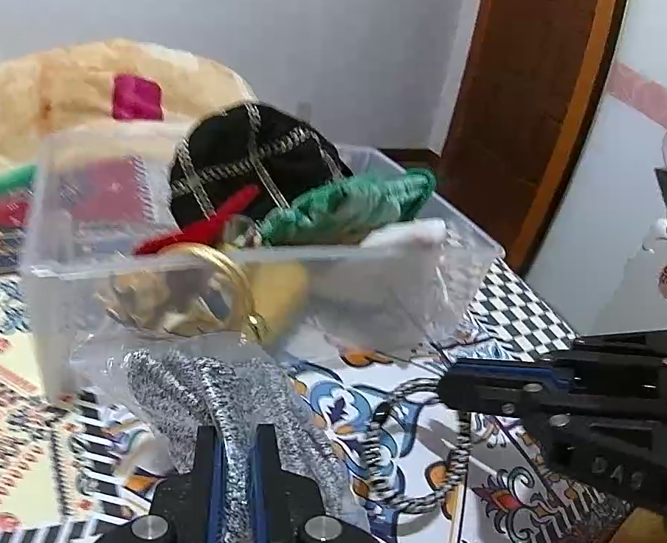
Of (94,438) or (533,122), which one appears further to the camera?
(533,122)

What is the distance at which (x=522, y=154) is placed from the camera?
1.942m

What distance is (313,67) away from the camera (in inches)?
68.77

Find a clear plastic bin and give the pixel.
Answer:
[61, 291]

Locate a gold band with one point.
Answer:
(223, 276)

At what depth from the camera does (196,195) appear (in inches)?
11.22

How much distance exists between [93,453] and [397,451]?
14.4 cm

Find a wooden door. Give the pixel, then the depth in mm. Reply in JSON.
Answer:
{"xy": [547, 32], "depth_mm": 1657}

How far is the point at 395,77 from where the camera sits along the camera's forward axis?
2.012 metres

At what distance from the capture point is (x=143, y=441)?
0.575 ft

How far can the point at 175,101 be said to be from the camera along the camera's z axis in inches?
26.80

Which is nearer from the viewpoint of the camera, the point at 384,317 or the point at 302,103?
the point at 384,317

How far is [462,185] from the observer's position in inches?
90.02

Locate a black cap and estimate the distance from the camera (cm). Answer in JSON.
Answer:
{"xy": [253, 158], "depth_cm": 29.9}

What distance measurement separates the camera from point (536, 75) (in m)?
1.775

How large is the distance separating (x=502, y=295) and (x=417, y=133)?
2096mm

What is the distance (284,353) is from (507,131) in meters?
2.082

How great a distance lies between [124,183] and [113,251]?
8.1 centimetres

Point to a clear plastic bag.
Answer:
[209, 386]

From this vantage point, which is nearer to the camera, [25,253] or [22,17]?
[25,253]

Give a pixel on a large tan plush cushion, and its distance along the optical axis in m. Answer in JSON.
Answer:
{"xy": [61, 91], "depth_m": 0.555}

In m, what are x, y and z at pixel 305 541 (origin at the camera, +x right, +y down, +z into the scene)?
(-0.003, 0.047, 0.070)

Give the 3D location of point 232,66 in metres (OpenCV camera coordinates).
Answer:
(-0.340, -0.770, 1.537)
